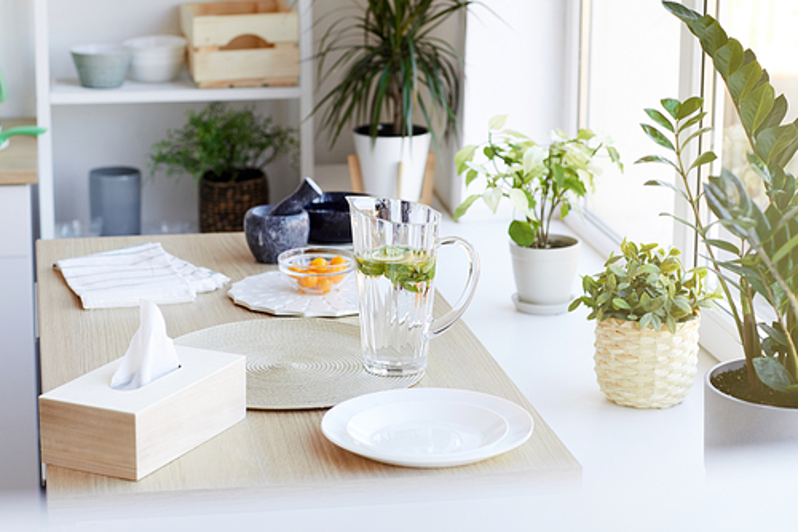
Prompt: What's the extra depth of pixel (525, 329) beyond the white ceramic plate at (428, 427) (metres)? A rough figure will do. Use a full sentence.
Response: With the white ceramic plate at (428, 427) set to zero depth, pixel (525, 329) sits at 0.9 m.

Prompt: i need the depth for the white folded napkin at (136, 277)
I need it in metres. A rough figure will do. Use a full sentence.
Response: The estimated depth of the white folded napkin at (136, 277) from the camera is 2.4 m.

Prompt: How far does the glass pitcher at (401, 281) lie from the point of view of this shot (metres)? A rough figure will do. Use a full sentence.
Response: From where the picture was taken, the glass pitcher at (401, 281) is about 2.0 m away.

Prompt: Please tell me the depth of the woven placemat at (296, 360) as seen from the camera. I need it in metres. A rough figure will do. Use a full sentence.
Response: The depth of the woven placemat at (296, 360) is 2.1 m.

